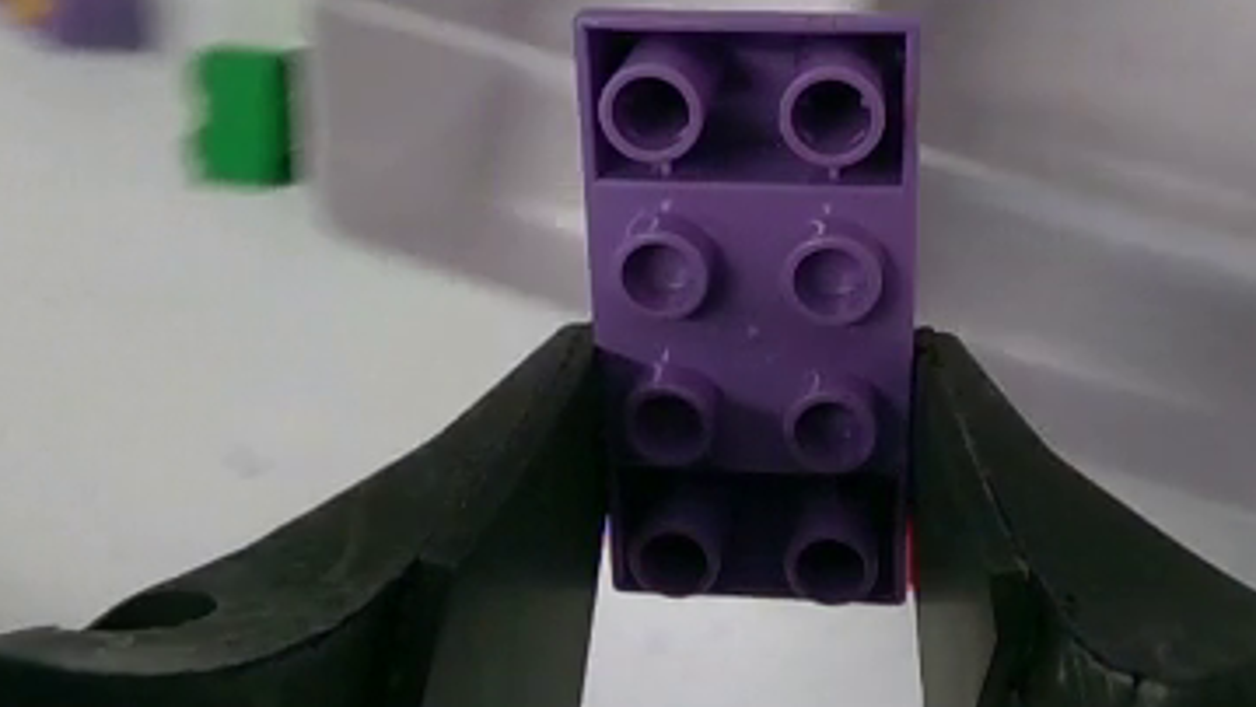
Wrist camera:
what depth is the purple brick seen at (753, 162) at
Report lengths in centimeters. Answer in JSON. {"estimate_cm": 12.8}
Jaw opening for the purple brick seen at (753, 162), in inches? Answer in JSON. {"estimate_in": 1.2}
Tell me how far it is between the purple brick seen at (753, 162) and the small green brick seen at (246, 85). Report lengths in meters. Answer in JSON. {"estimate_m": 0.215}
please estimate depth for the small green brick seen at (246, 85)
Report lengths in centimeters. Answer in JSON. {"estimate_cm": 30.5}
